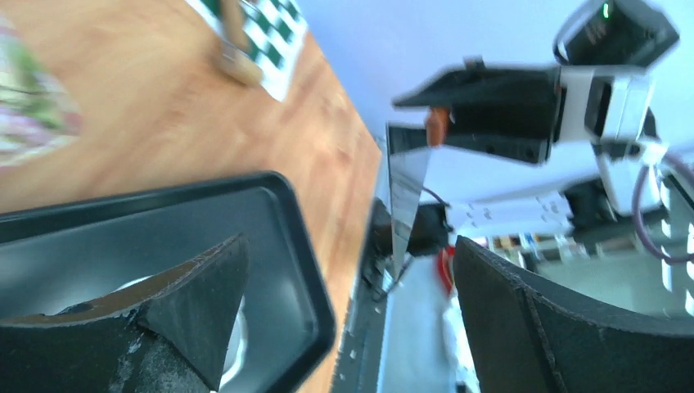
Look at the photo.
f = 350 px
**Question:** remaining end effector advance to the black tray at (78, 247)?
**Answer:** 2.1in

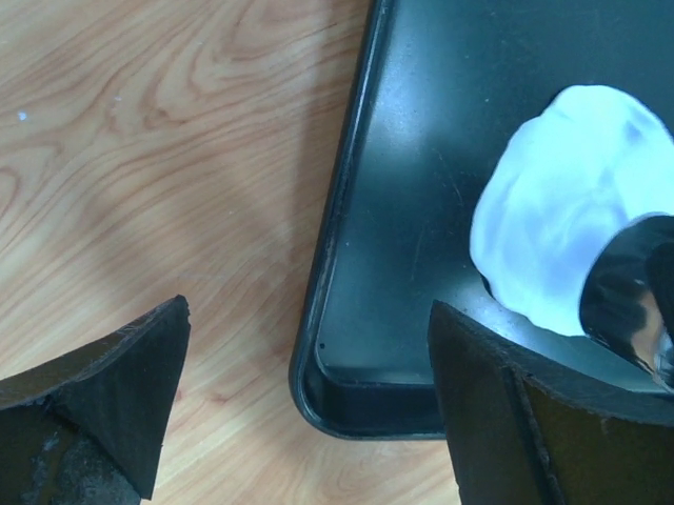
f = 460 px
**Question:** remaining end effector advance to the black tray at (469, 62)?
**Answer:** 3.8in

